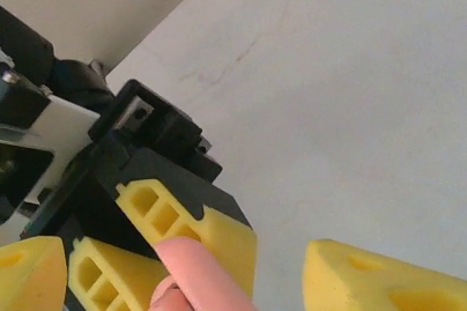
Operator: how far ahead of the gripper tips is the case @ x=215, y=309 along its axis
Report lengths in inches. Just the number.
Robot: 0.7
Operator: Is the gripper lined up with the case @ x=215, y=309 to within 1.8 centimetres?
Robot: No.
